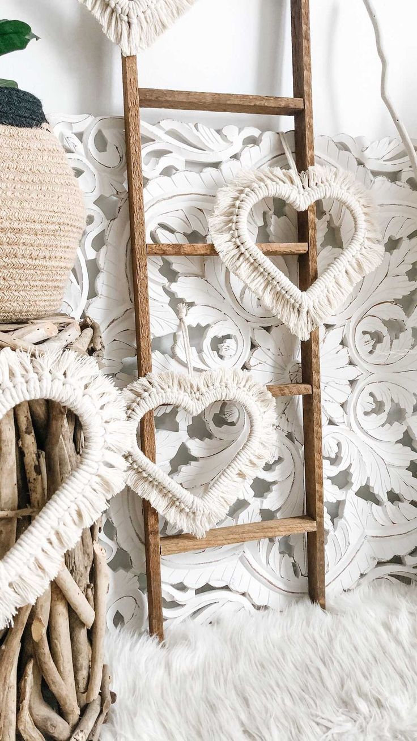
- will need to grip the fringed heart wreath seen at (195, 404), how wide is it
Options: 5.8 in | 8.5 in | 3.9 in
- 8.5 in
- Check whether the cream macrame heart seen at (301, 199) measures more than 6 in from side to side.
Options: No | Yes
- Yes
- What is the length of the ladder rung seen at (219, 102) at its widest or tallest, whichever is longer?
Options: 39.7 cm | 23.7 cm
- 23.7 cm
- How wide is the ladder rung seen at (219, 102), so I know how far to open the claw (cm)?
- 2.6 cm
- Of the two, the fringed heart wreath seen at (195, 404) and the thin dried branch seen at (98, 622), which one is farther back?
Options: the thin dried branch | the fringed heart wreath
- the fringed heart wreath
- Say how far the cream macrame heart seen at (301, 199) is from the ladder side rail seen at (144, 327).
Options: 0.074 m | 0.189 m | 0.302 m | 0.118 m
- 0.302 m
